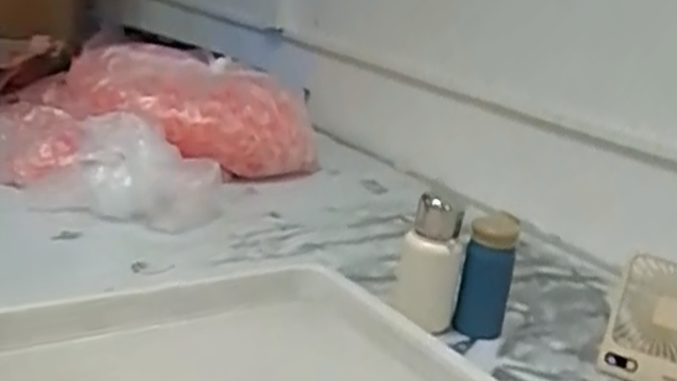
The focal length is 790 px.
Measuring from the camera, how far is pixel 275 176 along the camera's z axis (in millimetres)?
1638

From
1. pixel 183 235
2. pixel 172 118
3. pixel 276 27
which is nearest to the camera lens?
pixel 183 235

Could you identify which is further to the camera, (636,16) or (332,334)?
(636,16)

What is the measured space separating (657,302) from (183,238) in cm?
68.3

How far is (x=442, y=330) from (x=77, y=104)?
36.23 inches

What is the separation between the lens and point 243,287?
0.988 metres

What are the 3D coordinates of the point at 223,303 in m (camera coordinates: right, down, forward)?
(-0.143, 0.140, 0.977)

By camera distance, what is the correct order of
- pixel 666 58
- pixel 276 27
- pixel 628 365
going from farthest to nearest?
pixel 276 27 → pixel 666 58 → pixel 628 365

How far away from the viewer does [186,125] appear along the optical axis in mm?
1528

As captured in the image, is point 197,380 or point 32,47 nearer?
point 197,380

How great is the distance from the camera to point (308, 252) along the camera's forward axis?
1.272 metres

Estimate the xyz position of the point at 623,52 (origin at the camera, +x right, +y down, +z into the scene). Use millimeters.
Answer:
(587, -285, 1634)

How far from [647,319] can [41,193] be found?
3.045 feet

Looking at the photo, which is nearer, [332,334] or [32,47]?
[332,334]

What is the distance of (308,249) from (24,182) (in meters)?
0.505

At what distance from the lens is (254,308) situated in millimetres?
988

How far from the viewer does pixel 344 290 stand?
1007mm

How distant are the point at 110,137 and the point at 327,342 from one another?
521 mm

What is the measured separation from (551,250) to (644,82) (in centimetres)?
49.4

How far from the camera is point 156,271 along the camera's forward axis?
1159 mm

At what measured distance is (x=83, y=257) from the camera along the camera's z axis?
1.211 metres

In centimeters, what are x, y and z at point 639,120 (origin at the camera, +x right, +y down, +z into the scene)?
(66.3, -15.4, 174.9)

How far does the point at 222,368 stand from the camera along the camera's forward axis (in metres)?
0.939
